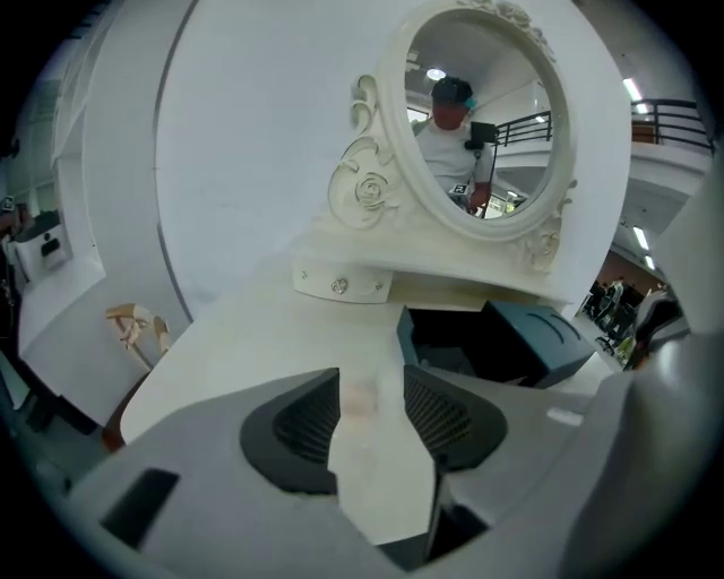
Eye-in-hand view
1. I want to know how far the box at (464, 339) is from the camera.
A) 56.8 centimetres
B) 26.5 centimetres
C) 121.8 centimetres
B) 26.5 centimetres
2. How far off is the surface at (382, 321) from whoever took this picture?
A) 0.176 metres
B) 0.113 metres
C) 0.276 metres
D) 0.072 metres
C) 0.276 metres
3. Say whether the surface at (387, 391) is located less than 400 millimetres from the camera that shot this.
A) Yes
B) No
A) Yes
